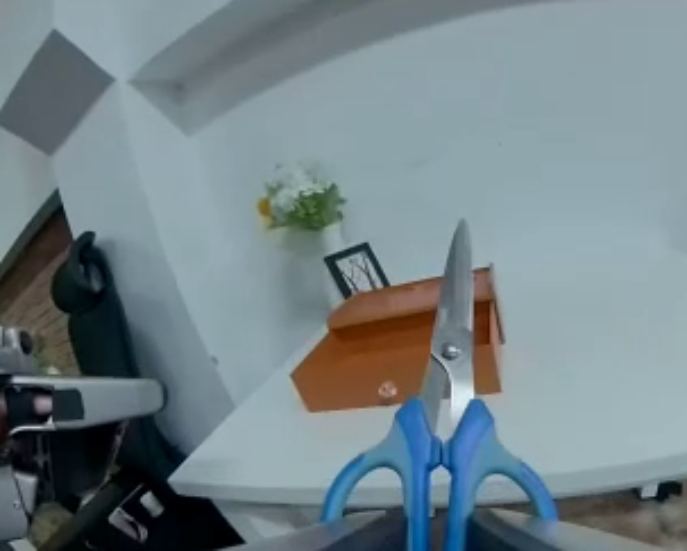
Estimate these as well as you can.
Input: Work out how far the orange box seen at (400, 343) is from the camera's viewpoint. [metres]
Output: 0.503
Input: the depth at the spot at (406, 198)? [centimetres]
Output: 81.0
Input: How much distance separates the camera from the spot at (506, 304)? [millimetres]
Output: 553
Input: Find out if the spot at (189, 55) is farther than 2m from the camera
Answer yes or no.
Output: no
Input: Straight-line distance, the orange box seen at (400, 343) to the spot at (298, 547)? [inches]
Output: 17.6
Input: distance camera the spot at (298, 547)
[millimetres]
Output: 68
